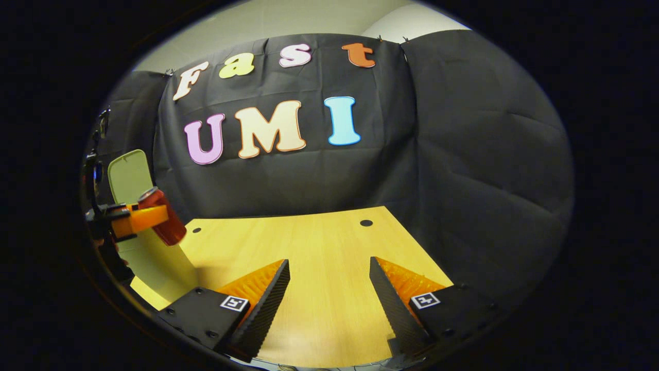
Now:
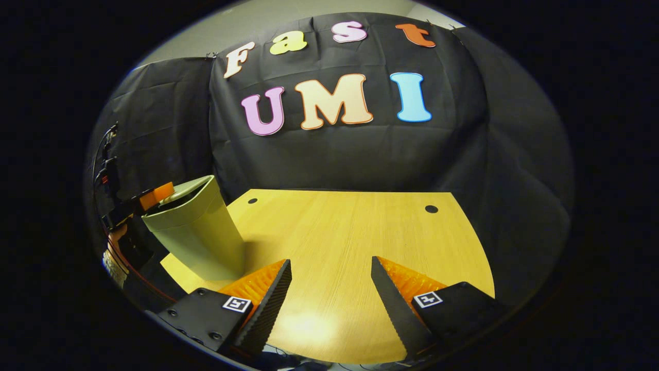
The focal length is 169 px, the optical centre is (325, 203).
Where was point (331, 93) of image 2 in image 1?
[268, 120]
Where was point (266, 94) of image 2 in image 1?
[208, 120]
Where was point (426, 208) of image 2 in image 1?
[361, 223]
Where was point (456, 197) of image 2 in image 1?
[390, 209]
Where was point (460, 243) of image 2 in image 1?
[400, 248]
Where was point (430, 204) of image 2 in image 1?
[364, 219]
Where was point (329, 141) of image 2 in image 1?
[265, 169]
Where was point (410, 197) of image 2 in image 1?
[344, 215]
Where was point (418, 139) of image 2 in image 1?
[348, 161]
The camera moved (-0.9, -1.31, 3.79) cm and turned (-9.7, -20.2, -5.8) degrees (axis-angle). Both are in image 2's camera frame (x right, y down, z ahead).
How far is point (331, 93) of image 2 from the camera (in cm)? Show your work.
Same point in image 1: (268, 120)
Lens distortion: too large to triangulate
Estimated depth ≈ 63.3 cm
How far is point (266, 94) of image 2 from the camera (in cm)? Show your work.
Same point in image 1: (208, 120)
Lens distortion: too large to triangulate
Estimated depth ≈ 70.5 cm
